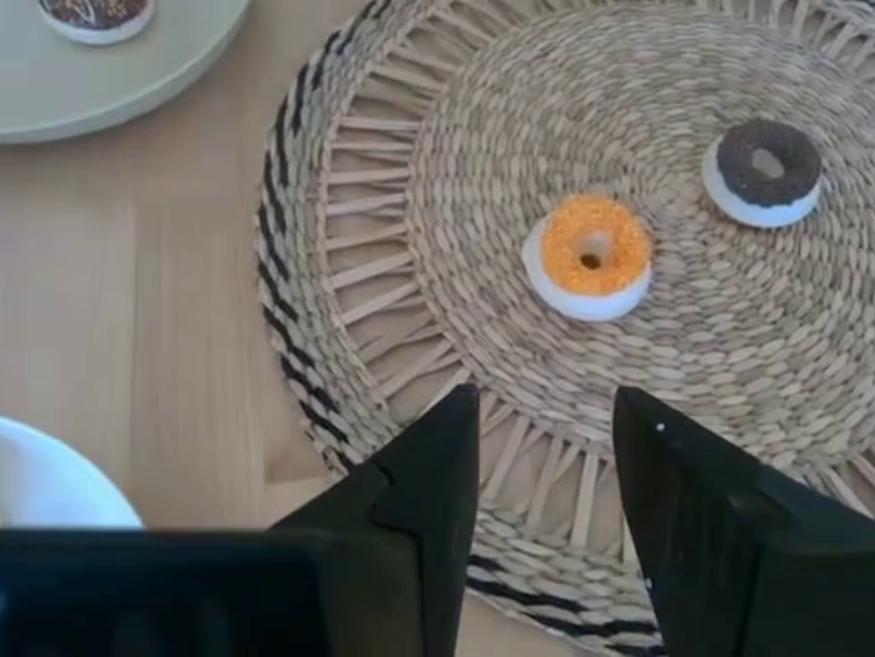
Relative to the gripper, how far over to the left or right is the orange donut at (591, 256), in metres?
Close to 0.030m right.
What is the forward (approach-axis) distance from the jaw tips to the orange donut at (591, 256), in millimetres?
Roughly 130mm ahead of the tips.
